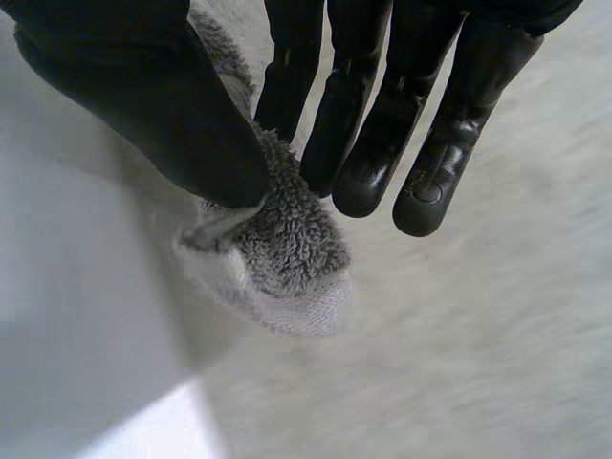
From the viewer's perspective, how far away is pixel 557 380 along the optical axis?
491mm

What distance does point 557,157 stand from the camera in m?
0.53

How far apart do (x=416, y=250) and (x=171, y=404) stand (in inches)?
15.30

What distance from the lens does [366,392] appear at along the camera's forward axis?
514mm

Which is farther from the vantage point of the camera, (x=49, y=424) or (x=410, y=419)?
(x=410, y=419)

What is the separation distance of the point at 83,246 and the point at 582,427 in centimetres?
66.7

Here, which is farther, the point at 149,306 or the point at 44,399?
the point at 149,306

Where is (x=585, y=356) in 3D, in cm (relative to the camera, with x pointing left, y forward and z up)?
(-37.3, 49.1, -17.1)

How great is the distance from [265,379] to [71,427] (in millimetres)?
256

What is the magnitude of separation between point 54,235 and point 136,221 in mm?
175

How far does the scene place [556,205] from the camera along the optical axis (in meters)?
0.52

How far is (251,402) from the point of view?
52.8 centimetres

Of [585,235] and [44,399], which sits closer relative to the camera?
[44,399]

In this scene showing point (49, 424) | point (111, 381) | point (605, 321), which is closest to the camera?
point (49, 424)

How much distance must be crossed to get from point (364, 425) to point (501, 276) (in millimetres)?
275

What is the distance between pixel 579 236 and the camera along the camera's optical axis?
0.51 meters

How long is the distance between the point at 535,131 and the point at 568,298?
236mm

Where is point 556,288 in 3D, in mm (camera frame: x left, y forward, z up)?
(-343, 505, -84)

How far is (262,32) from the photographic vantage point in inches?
23.13

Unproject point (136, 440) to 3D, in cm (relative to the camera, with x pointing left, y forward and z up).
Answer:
(17.8, 39.9, -22.9)

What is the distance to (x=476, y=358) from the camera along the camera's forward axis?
0.50m

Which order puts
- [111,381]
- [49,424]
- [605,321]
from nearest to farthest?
[49,424] < [111,381] < [605,321]

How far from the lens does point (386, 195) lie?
543 millimetres
